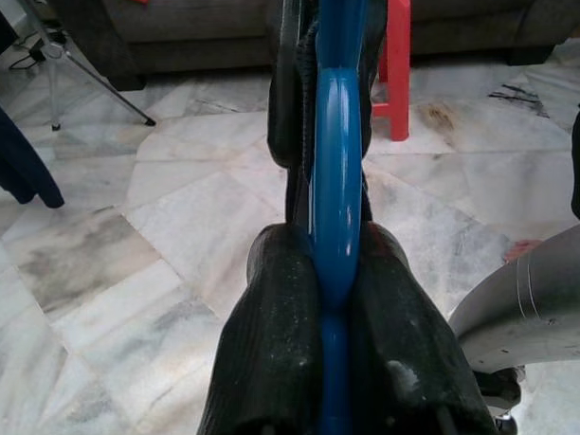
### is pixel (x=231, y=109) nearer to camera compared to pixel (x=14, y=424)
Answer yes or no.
no

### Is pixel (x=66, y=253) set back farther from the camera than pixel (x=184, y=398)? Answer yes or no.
yes

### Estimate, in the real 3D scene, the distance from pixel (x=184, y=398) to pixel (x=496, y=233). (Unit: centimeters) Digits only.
82

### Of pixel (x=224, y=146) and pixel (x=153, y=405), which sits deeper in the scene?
pixel (x=224, y=146)

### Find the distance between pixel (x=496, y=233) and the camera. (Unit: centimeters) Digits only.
94

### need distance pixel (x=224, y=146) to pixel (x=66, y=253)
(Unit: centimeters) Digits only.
57

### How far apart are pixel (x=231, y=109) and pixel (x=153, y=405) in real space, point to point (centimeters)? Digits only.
101

